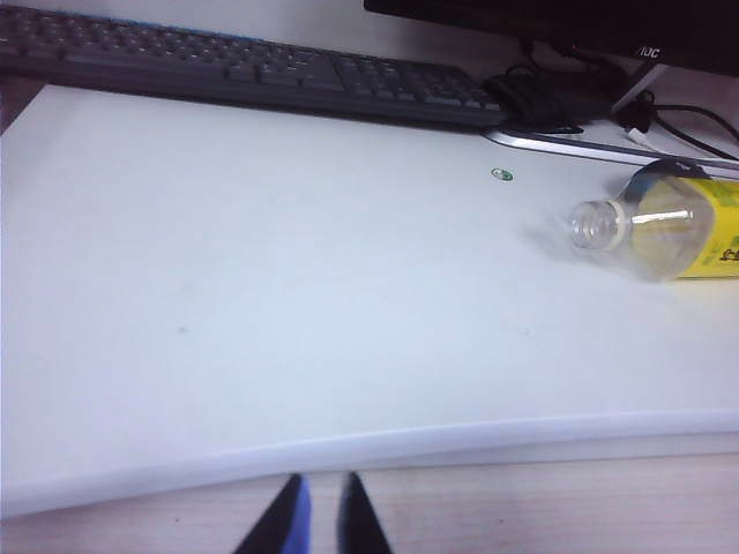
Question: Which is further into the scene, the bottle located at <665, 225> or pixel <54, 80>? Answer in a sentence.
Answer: Pixel <54, 80> is the more distant one.

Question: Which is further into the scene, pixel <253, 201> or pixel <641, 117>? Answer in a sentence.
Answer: Pixel <641, 117> is the more distant one.

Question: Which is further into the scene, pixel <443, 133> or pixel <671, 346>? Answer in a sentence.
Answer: Pixel <443, 133> is the more distant one.

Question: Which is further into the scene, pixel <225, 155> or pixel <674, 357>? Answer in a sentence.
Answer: Pixel <225, 155> is the more distant one.

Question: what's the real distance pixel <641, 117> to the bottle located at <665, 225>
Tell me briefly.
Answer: Close to 35.2 cm.

